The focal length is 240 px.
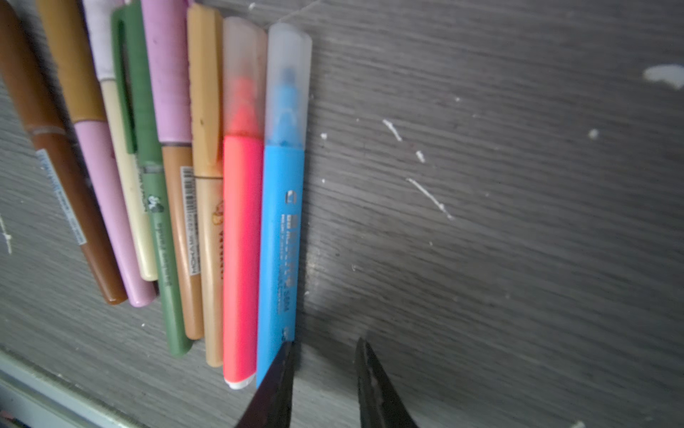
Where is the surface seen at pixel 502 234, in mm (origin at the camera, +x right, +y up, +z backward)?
(61, -6, -84)

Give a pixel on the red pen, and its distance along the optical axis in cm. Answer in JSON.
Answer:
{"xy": [242, 241], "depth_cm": 8.9}

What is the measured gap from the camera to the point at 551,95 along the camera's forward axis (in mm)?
76

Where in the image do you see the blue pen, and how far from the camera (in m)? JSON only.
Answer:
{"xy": [281, 222], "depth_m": 0.086}

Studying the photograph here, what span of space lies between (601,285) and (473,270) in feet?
0.129

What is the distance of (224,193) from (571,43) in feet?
0.396

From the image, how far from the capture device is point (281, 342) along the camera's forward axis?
0.307 ft

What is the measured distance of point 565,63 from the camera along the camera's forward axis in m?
0.074

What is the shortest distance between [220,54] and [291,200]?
5.5cm

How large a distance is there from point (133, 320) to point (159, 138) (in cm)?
9.5

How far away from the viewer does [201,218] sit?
0.095 metres

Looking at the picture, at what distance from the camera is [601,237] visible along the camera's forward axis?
7.8 centimetres

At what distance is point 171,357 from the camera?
124mm

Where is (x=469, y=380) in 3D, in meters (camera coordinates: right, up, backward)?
(0.055, -0.060, -0.094)

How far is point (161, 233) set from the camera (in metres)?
0.101

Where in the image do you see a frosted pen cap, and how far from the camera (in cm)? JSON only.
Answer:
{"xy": [289, 81], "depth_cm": 8.2}

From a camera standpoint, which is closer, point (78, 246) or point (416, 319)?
point (416, 319)

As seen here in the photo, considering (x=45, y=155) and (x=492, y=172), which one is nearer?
(x=492, y=172)

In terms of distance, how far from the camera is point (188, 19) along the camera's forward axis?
83 millimetres

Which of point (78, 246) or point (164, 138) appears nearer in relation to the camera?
point (164, 138)
